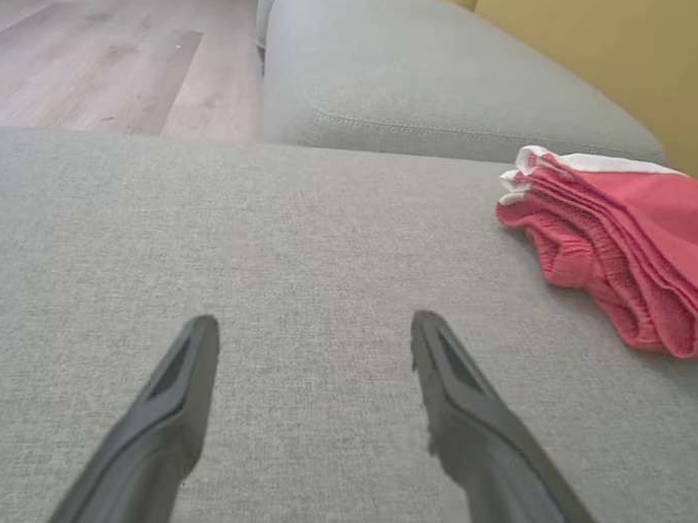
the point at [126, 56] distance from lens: 179 cm.
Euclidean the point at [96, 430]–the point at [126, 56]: 194 cm.
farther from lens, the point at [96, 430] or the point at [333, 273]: The point at [333, 273].
